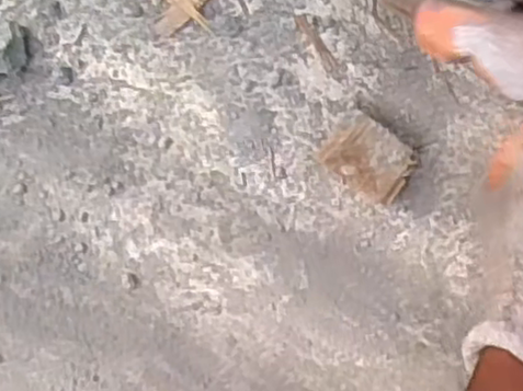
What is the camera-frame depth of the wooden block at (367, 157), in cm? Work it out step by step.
Edges: (333, 130), (404, 186)
Actual span across the view ≈ 4.9 cm
Apparent span = sqrt((404 - 333)^2 + (186 - 130)^2) = 90 px
Focal length ≈ 770 px
Distance from the camera = focal length * actual span / apparent span = 770 * 4.9 / 90 = 41.9 cm
